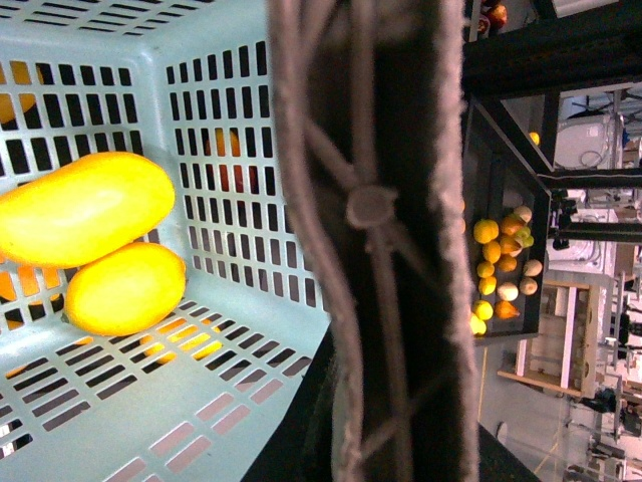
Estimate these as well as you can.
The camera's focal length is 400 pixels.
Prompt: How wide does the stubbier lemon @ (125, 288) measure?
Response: 5.9cm

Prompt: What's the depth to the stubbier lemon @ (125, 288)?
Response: 27.3cm

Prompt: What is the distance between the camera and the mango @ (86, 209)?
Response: 23.7cm

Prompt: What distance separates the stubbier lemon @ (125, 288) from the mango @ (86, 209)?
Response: 6.2cm

